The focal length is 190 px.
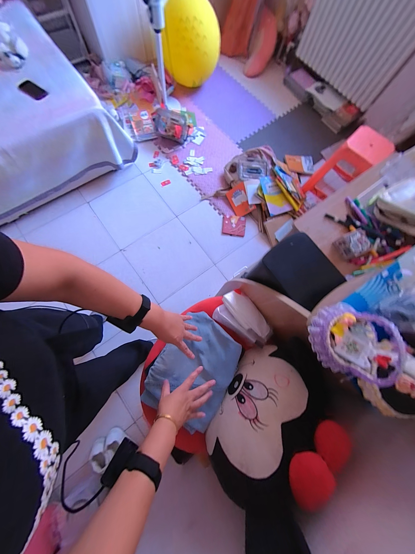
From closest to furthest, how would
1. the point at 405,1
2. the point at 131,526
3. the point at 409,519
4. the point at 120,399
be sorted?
1. the point at 131,526
2. the point at 409,519
3. the point at 120,399
4. the point at 405,1

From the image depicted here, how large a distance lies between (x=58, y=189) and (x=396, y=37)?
3.021m

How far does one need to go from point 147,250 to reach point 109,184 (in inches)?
30.20

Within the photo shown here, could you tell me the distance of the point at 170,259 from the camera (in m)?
1.515

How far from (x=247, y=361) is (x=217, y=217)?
125.9 cm

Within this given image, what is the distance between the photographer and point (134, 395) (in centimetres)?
124.7

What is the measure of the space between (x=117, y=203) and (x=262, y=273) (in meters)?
1.580

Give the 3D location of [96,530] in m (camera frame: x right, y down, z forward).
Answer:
(-0.157, 0.358, 0.261)

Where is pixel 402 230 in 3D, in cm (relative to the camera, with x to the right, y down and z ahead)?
(67.5, -16.2, 63.9)

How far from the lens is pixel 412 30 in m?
1.435

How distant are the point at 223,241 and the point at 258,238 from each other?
0.296 meters

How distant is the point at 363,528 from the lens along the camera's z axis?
0.324 metres

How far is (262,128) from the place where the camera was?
1918 mm

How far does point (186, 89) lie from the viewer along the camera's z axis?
78.10 inches

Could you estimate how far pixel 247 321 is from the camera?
66.5 centimetres

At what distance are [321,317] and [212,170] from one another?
5.643 ft

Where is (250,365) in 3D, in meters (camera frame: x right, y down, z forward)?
(0.138, 0.282, 0.590)

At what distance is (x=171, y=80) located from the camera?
6.252 ft

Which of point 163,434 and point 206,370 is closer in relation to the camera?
point 163,434

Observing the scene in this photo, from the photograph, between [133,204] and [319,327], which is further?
[133,204]

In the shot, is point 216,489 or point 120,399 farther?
point 120,399

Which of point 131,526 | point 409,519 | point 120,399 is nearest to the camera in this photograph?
point 131,526

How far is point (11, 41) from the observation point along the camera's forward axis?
134.3 centimetres
